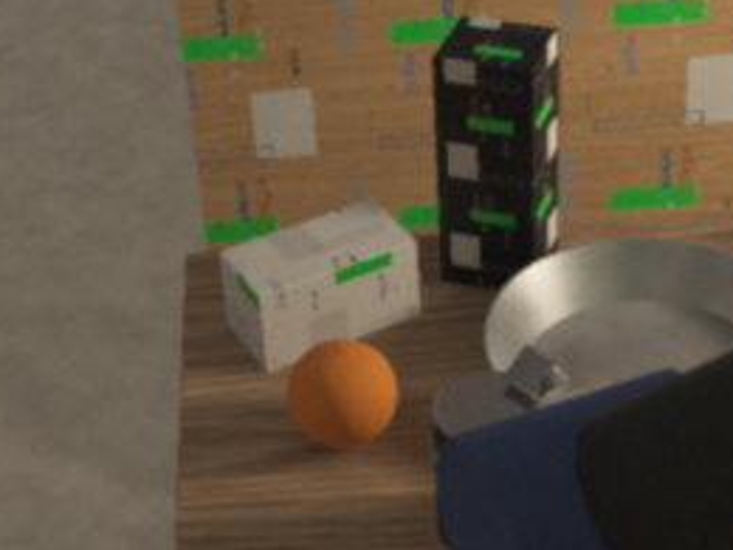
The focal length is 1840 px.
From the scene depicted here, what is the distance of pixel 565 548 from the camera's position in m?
0.71

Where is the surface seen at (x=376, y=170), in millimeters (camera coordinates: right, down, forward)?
(10, -106, 1872)

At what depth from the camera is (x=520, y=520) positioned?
712 mm

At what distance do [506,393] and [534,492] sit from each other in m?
0.23

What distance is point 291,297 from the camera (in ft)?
4.44

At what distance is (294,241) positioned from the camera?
1393mm

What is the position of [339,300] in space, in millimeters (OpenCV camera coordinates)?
(-20, 19, 1377)

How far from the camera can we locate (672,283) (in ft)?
4.64

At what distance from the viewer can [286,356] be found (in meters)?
1.38

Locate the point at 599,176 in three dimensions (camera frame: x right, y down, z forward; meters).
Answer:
(0.238, -0.101, 1.892)

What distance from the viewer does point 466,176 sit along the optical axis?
1390 mm

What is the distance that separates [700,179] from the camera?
1902 millimetres

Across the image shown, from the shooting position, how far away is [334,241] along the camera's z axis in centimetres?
139.0
